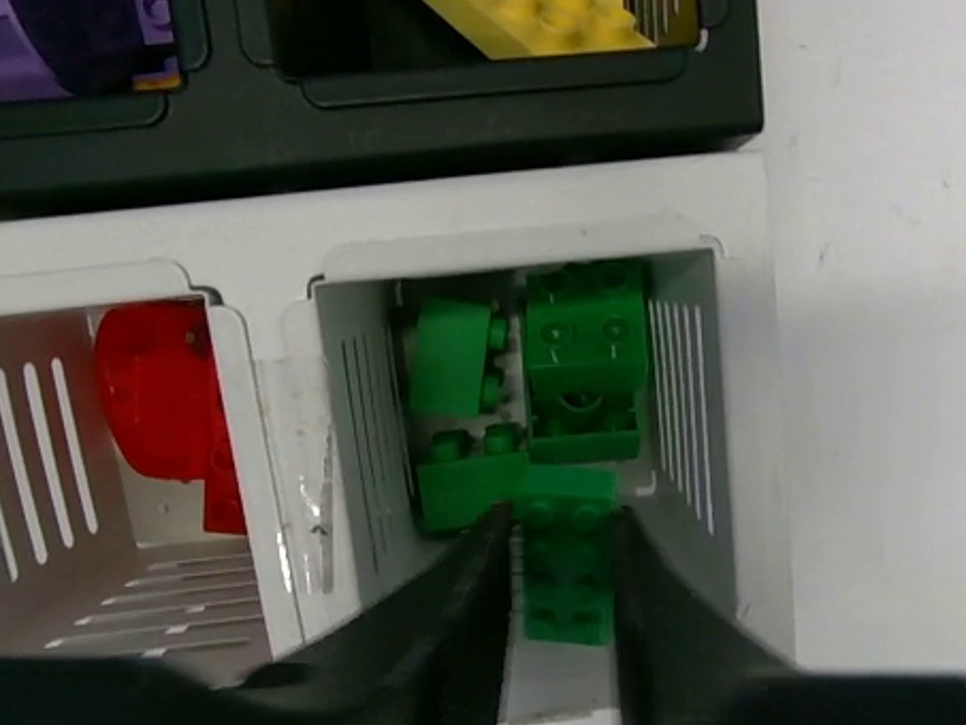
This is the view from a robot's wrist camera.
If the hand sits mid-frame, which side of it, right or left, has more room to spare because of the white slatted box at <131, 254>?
Right
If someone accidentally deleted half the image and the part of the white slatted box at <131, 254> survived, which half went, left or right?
Right
